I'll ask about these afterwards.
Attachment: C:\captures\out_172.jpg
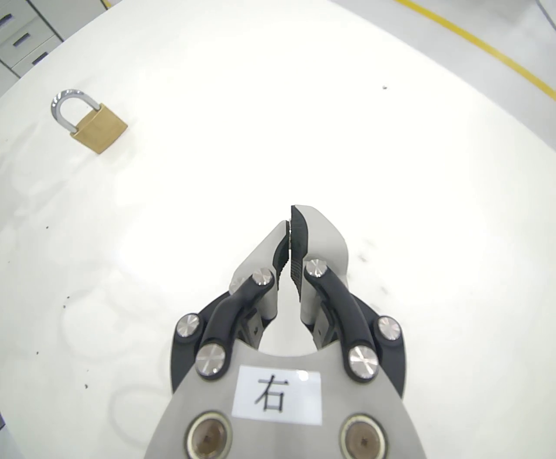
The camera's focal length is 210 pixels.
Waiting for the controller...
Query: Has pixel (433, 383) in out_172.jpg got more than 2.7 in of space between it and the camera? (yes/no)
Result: Yes.
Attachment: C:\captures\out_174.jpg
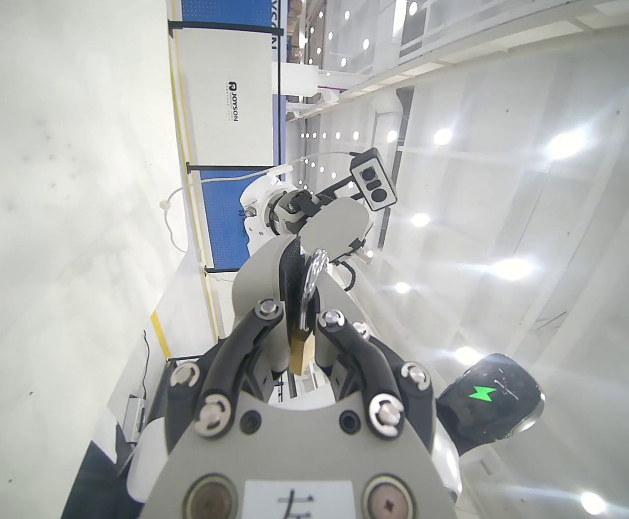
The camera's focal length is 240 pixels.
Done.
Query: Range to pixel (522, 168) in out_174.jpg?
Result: Approx. 203.8 in.
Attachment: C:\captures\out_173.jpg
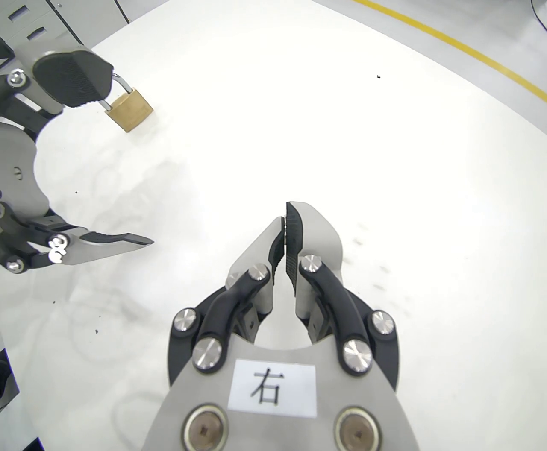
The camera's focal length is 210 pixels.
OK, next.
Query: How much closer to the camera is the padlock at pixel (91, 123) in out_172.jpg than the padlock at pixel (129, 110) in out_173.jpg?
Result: 1.7 in.
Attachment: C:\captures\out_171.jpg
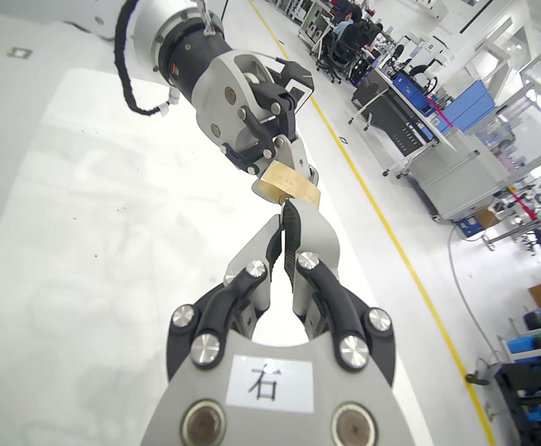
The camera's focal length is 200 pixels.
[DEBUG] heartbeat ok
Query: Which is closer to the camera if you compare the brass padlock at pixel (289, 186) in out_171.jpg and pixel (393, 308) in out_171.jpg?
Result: The brass padlock at pixel (289, 186) in out_171.jpg.
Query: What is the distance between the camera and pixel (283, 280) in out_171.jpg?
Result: Approx. 13.7 in.
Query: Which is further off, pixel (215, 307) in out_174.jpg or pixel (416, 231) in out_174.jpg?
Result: Pixel (416, 231) in out_174.jpg.
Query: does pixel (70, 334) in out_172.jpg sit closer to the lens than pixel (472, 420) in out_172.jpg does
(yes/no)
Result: No.
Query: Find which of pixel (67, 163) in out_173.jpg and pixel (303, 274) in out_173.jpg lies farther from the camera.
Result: Pixel (67, 163) in out_173.jpg.
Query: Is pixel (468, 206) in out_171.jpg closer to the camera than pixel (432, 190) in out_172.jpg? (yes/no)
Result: No.
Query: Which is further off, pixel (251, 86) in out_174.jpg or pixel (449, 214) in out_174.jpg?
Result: Pixel (449, 214) in out_174.jpg.
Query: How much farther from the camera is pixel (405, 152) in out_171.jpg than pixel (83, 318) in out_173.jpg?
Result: 87.6 in.
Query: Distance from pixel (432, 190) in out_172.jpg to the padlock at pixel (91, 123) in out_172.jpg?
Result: Approx. 12.7 in.
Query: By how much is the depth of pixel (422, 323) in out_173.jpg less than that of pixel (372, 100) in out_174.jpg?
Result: 335.9 in.
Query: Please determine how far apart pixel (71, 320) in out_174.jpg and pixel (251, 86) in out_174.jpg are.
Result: Approx. 117.1 in.
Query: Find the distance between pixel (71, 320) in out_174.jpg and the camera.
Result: Approx. 9.2 in.
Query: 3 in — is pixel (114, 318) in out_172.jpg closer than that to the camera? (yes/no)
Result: No.
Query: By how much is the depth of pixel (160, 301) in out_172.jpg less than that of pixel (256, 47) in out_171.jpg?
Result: 108.2 in.
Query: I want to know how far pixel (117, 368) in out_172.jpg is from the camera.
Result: Approx. 6.5 in.
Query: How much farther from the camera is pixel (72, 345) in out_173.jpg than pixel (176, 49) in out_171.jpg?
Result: 1.0 in.
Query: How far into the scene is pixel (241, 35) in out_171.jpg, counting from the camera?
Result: Approx. 115.3 in.
